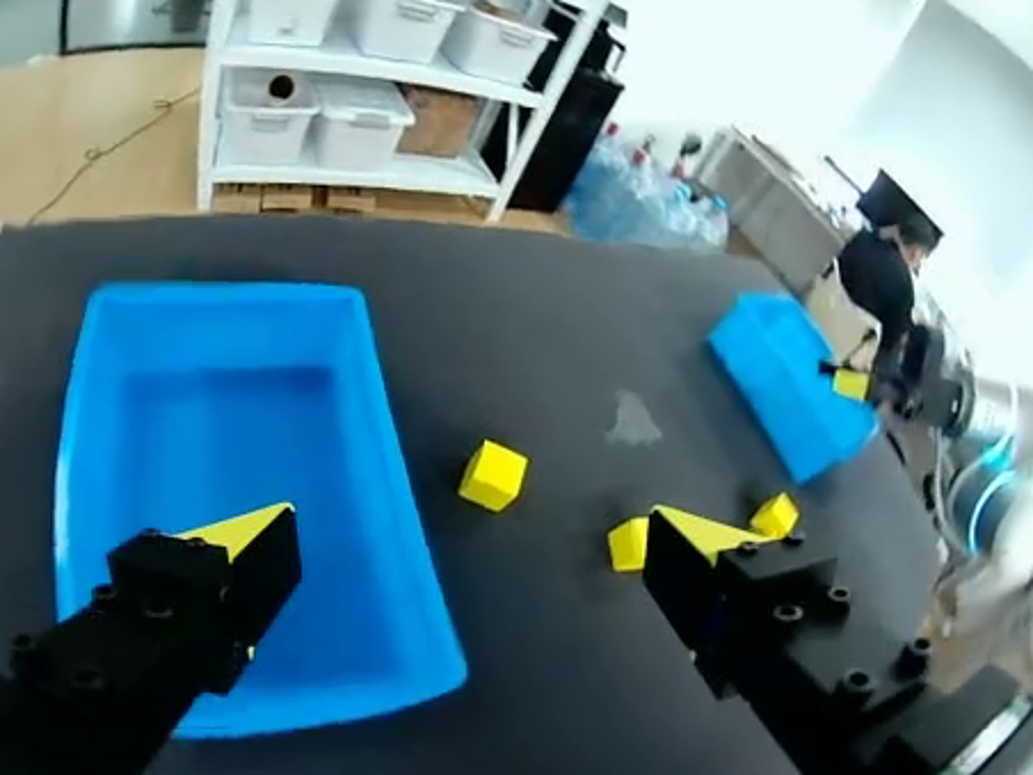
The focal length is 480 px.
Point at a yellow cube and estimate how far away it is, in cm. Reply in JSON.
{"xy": [490, 485], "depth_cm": 28.3}
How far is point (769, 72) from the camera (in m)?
2.235
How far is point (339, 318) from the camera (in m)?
0.292
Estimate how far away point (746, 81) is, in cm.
225.8
